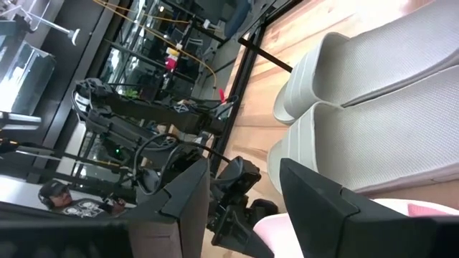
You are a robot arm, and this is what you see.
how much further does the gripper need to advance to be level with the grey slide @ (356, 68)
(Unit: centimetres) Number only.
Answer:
18.1
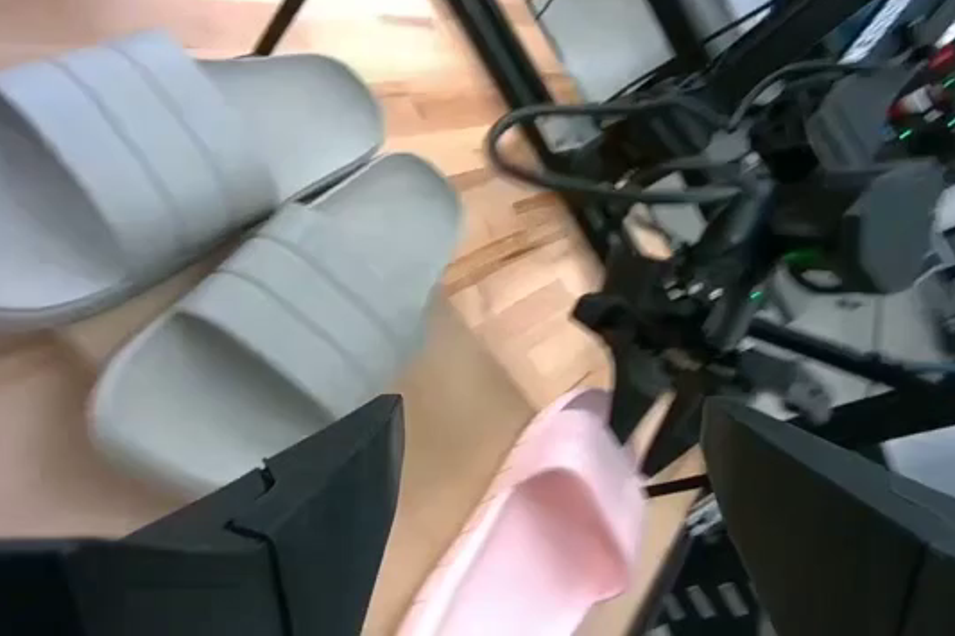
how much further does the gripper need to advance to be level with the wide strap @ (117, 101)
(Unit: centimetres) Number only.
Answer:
15.5
